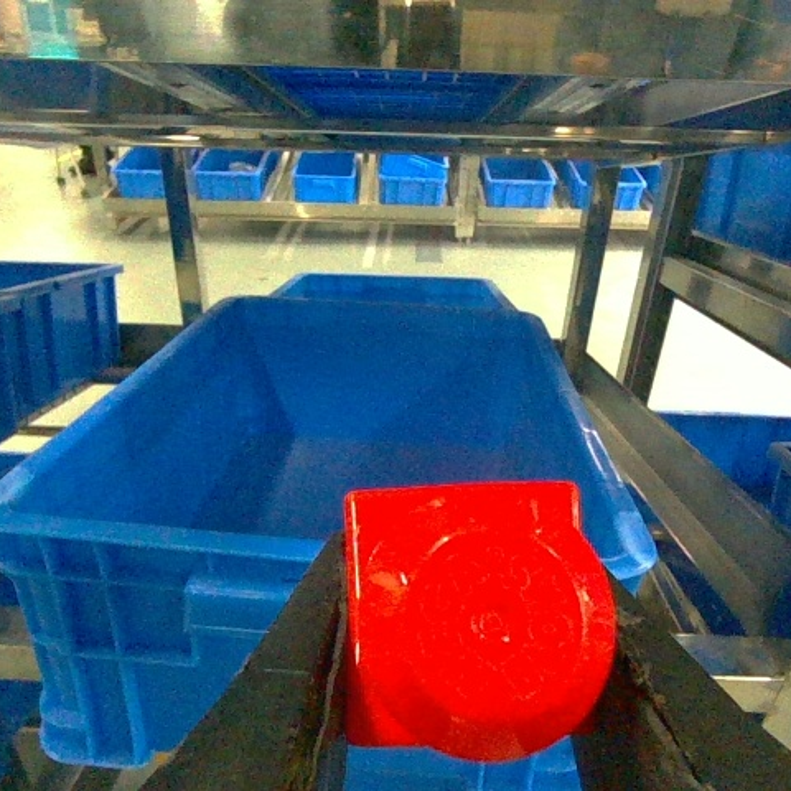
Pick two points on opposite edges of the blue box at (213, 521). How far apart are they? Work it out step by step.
Physical span ≈ 37.6 cm
Edges: (18, 591), (574, 393)
Apparent span = √((574 - 18)² + (591 - 393)²) = 590 px
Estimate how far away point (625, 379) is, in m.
1.08
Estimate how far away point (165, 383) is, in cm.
50.8
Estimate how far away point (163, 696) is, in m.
0.34
